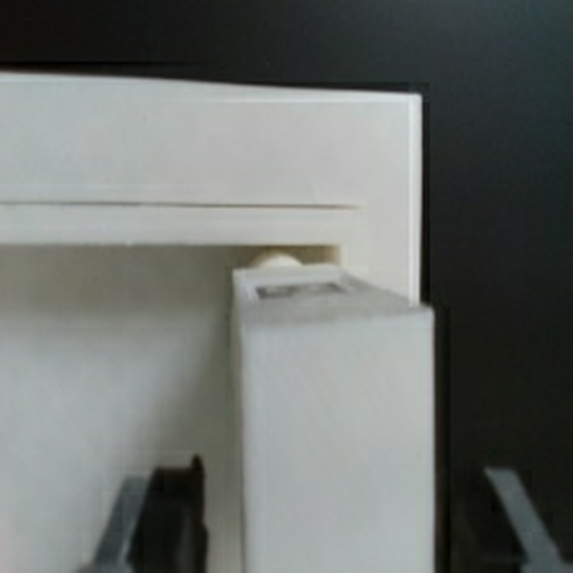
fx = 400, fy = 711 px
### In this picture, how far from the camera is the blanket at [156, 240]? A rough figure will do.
Not in this picture.

### What is the depth value of the white leg at [333, 423]? A rough figure will do.
6 cm.

### Range to the spot at pixel [228, 364]? A rough figure will do.
15 cm.

### Would the spot at pixel [367, 274] be farther from the viewpoint than the spot at pixel [303, 400]?
Yes.

### Give the pixel coordinates of a white tabletop.
[154, 308]

